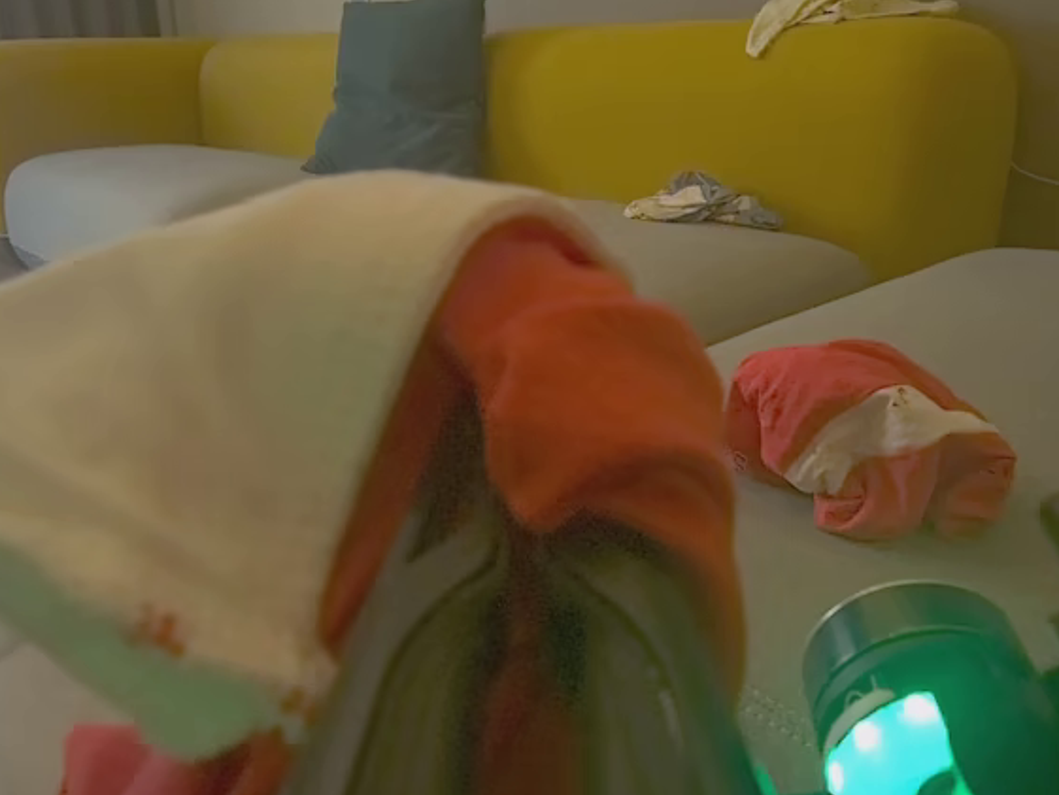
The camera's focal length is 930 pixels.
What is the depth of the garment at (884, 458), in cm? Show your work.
True size: about 15.9 cm
Endpoints: (751, 356), (976, 528)
Apparent size = sqrt((976 - 751)^2 + (528 - 356)^2) = 283 px
Depth = focal length * true size / apparent size = 930 * 15.9 / 283 = 52.3 cm
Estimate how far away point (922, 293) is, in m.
1.007
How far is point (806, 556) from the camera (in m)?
0.524
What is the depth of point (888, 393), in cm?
51.0
